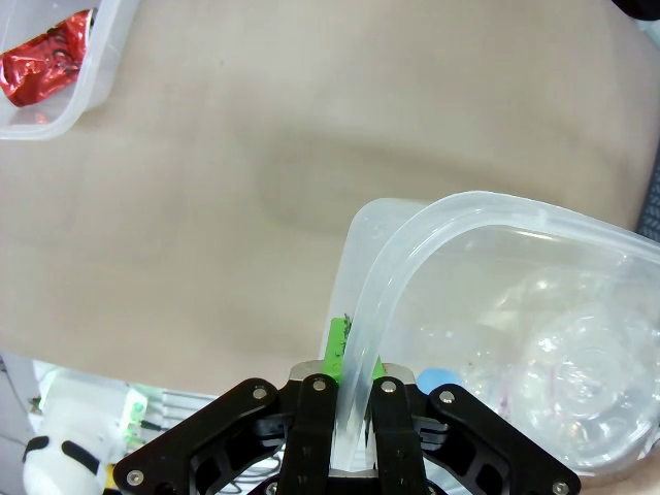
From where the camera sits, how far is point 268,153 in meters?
0.310

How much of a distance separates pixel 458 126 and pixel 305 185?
0.158 m

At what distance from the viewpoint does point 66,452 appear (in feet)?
1.080

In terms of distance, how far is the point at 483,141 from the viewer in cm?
34.3

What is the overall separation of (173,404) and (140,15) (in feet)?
1.806

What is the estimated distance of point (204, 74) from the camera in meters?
0.274

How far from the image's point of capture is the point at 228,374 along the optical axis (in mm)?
383

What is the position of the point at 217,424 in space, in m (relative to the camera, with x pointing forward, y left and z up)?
(0.089, 0.030, -0.046)

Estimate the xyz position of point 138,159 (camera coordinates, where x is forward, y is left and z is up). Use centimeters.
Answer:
(28.7, 16.5, 8.1)

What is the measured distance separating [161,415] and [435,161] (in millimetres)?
553

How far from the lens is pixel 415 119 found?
0.322 metres

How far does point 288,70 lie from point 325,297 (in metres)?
0.216

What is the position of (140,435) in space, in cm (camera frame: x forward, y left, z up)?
(50.1, 30.6, -29.5)

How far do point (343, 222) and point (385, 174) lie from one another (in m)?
0.058

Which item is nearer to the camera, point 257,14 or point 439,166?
point 257,14

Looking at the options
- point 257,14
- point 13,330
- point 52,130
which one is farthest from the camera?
point 13,330

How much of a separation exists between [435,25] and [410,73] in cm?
5.7

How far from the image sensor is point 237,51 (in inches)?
10.73

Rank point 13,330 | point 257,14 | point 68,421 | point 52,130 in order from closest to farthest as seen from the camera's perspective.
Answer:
1. point 52,130
2. point 257,14
3. point 13,330
4. point 68,421

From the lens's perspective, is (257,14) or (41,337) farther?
(41,337)

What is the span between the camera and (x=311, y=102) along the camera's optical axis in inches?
11.84

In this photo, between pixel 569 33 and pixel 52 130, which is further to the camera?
pixel 569 33

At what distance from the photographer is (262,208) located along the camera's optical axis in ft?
1.069
